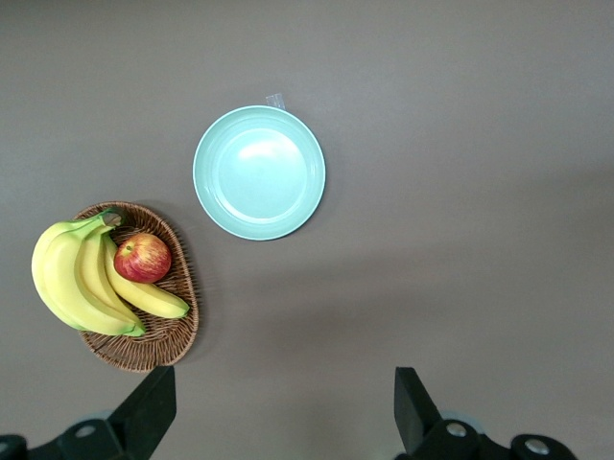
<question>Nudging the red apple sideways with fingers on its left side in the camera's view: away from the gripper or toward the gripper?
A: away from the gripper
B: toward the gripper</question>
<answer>B</answer>
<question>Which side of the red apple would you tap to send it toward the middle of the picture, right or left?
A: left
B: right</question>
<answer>A</answer>
